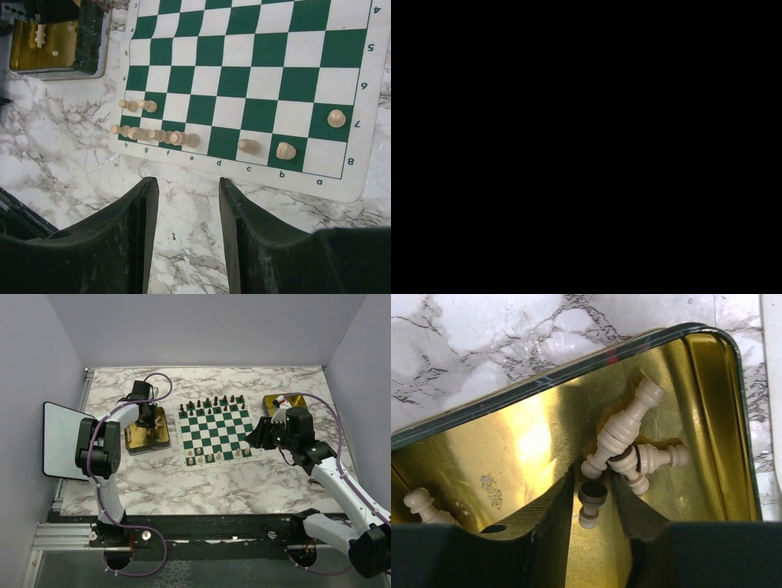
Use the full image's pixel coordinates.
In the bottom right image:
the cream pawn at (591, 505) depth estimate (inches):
5.5
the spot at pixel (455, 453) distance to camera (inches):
5.9
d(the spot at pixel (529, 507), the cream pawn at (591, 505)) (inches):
2.1
